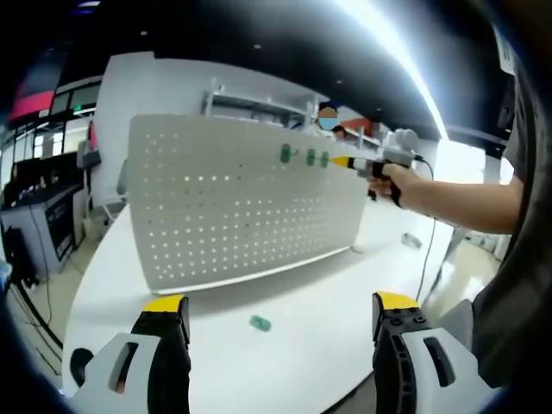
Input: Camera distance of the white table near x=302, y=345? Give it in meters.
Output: 0.269 meters
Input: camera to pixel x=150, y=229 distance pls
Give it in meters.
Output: 0.283 meters
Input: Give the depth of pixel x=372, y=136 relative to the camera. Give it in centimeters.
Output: 445.1 centimeters
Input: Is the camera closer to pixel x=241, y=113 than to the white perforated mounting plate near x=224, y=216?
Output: nope
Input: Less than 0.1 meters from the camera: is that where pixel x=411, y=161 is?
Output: nope
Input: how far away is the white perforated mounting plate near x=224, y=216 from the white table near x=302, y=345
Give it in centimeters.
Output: 29.7 centimeters
